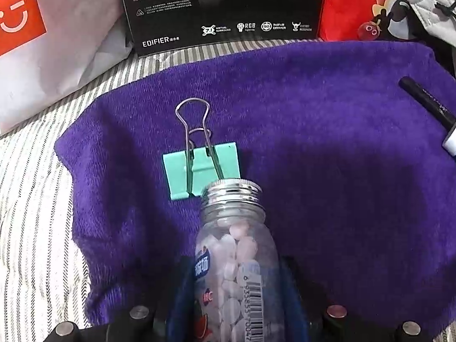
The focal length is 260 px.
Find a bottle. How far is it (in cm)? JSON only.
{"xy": [240, 329], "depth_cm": 8.1}
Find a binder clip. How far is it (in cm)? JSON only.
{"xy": [191, 169], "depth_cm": 13.7}
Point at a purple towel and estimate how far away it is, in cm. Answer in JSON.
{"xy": [365, 199], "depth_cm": 14.4}
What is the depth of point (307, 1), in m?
0.209
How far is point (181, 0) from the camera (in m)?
0.191
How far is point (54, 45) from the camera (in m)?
0.146
